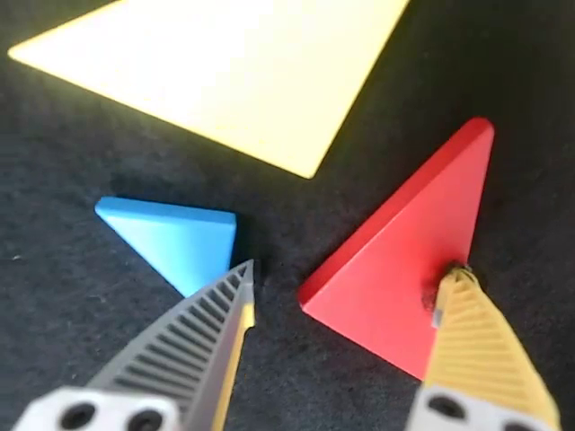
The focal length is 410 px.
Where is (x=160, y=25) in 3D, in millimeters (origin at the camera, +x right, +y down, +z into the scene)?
(-23, -37, 81)

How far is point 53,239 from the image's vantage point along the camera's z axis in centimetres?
10.8

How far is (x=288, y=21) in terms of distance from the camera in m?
0.083

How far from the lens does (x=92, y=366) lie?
0.437 ft

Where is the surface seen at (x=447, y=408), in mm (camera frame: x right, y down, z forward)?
(30, 35, 72)

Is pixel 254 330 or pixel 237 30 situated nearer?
pixel 237 30

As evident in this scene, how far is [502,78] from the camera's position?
9.3 centimetres

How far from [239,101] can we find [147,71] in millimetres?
20

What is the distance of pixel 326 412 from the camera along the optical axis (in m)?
0.151

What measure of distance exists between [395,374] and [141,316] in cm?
8.8

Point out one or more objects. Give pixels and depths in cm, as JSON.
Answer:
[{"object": "small light-blue triangle", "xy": [176, 238], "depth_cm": 10.2}, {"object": "big yellow triangle", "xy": [233, 73], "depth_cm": 8.7}, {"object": "red triangle", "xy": [410, 270], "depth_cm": 11.6}]

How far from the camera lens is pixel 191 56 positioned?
0.085 meters

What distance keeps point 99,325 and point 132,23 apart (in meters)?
0.088

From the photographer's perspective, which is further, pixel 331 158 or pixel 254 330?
pixel 254 330

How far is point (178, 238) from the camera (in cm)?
10.2

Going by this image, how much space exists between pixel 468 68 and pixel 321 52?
3.4 centimetres

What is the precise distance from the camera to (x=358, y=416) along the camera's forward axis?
0.504 ft

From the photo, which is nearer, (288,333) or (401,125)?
(401,125)
